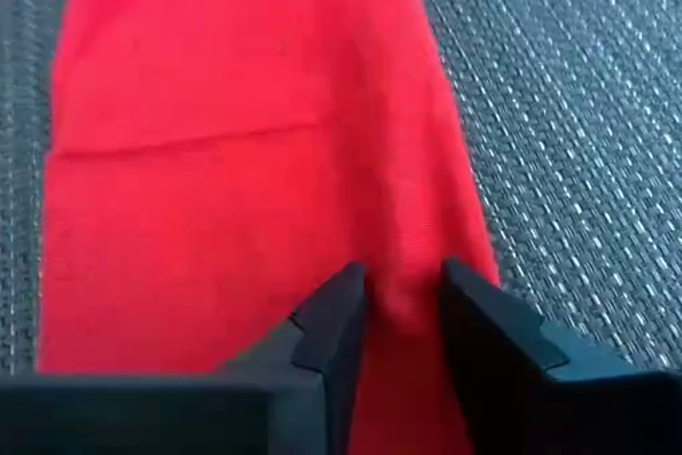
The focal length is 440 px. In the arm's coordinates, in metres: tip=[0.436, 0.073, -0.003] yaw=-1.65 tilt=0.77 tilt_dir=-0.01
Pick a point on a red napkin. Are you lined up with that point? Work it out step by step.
Red napkin: at (257, 159)
Spot straight below the gripper: (417, 289)
Error right in the image ≈ -0.044 m
Error up in the image ≈ 0.038 m
Image right, in the arm's axes = (cos(yaw), sin(yaw)) = (cos(-1.65), sin(-1.65)) = (-0.079, -0.997)
Image up, in the arm's axes = (-sin(yaw), cos(yaw)) = (0.997, -0.079)
Move = error right · image right + error up · image up = -0.044 · (-0.079, -0.997) + 0.038 · (0.997, -0.079) = (0.041, 0.041) m
Goal = tip + move = (0.436, 0.073) + (0.041, 0.041) = (0.477, 0.114) m
Length of the move = √(0.041² + 0.041²) = 0.058 m
Lined up (within 0.02 m)? 0.058 ≥ 0.02, so no
